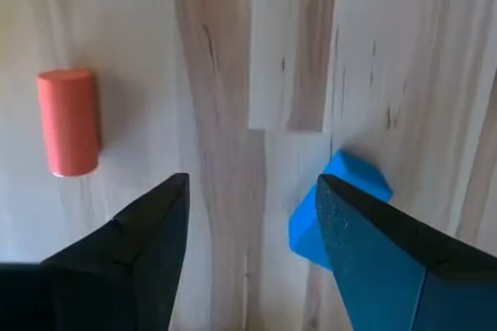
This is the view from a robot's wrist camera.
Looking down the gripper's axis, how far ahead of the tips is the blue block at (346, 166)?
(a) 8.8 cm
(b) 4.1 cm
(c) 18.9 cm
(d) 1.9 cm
a
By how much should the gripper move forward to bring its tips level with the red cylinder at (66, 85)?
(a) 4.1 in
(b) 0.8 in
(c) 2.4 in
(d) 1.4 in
a
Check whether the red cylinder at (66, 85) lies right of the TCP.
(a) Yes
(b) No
b
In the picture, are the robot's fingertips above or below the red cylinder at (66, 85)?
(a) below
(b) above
a
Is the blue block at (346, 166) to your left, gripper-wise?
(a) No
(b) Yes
a
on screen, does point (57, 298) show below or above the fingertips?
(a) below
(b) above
a
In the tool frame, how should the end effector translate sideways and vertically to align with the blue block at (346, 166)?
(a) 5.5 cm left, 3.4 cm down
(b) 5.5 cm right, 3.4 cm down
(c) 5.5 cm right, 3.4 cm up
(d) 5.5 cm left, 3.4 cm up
b
